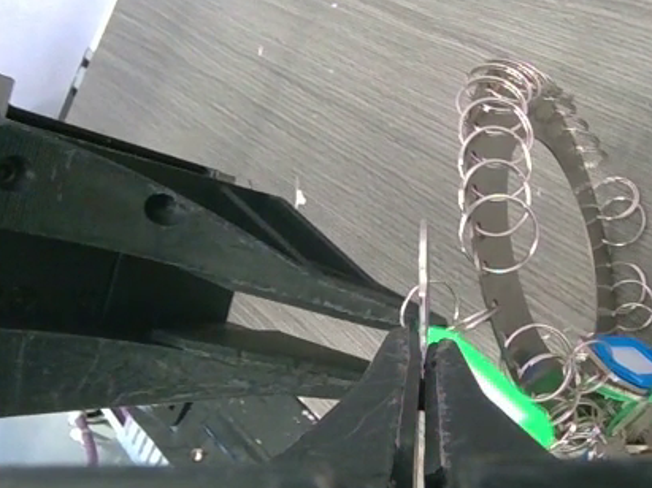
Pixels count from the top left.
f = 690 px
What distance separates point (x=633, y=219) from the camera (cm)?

It's about 29.1 centimeters away.

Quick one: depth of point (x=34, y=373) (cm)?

About 16.7 centimeters from the camera.

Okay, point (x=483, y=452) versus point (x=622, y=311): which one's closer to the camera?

Point (x=483, y=452) is closer to the camera.

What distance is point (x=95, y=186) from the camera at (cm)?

The camera is 16.6 centimeters from point (x=95, y=186).

